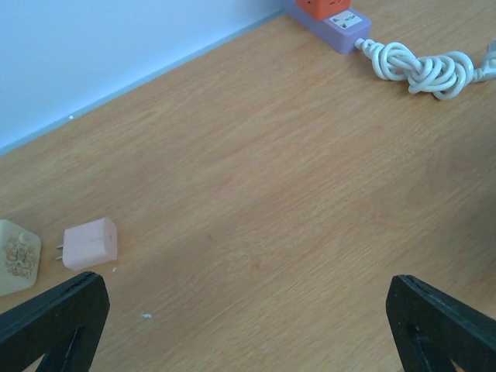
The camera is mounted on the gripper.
If the two objects were slid sideways until they lined up along the camera's line of sight, which would be blocked from view, the white universal outlet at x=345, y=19 or the pink-white plug?
=> the white universal outlet
Sorting the white universal outlet and the cream cube socket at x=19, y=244 by pixel x in ascending order, which comes first, the white universal outlet or the cream cube socket?
=> the cream cube socket
If this photo were flipped left-to-right, would the cream cube socket appear to the left or right of the white universal outlet?
=> right
If objects in the photo were listed from top to bottom, which of the white universal outlet or the cream cube socket would come later?
=> the cream cube socket
Where, right or left, would the pink-white plug be in a left-right mirrored copy of the picture?
=> right
Trimming the picture strip by strip from its bottom, does the white universal outlet survive longer than the pink-white plug?
=> yes
